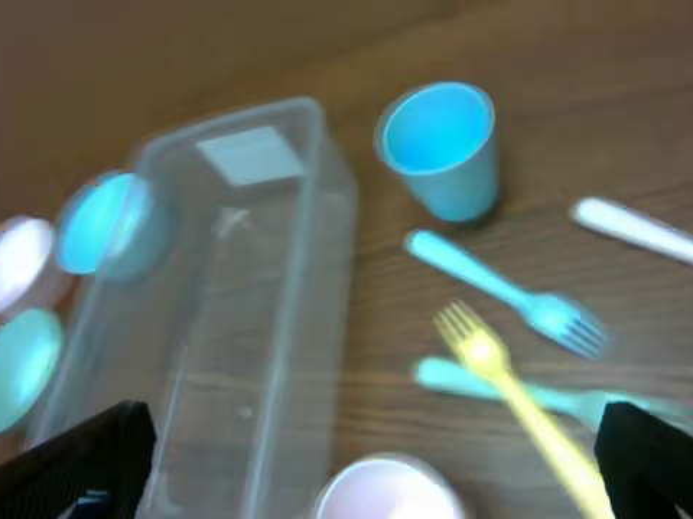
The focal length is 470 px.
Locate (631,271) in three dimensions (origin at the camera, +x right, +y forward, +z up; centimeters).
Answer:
(18.5, 29.3, -0.8)

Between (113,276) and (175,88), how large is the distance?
13.52 inches

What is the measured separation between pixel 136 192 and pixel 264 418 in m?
0.26

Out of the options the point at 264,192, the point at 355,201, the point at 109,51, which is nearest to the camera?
the point at 355,201

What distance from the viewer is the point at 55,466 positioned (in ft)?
0.23

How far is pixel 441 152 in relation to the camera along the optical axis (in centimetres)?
34.8

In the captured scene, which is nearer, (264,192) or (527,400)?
(527,400)

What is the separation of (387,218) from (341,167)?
0.190 feet

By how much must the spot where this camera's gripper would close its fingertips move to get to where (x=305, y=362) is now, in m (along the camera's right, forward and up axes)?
(-0.030, 0.205, -0.031)

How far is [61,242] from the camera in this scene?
0.52 meters

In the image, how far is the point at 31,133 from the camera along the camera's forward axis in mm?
743

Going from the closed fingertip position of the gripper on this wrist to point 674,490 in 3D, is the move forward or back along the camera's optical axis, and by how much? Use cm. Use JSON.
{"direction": "back", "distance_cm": 2.6}

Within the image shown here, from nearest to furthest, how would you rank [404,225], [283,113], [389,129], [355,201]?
[389,129] < [283,113] < [404,225] < [355,201]

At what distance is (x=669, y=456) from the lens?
6.9 centimetres

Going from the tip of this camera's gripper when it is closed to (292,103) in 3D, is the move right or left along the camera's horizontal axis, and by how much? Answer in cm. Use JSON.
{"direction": "left", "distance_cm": 4.5}

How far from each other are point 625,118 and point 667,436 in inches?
13.41

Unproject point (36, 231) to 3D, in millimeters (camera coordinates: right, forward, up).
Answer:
(-359, 557, 33)

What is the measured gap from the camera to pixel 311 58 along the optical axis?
0.55 m

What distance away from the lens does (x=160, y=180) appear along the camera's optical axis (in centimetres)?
42.9

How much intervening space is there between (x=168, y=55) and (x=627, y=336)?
1.888 feet

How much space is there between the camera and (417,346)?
0.34 meters

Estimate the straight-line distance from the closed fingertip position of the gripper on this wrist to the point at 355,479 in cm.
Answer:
16.0

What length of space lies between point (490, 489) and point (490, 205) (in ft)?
0.64

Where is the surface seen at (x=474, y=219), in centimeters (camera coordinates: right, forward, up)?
(10.0, 36.0, 3.1)

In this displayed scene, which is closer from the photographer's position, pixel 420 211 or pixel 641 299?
pixel 641 299

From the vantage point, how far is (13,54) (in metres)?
0.61
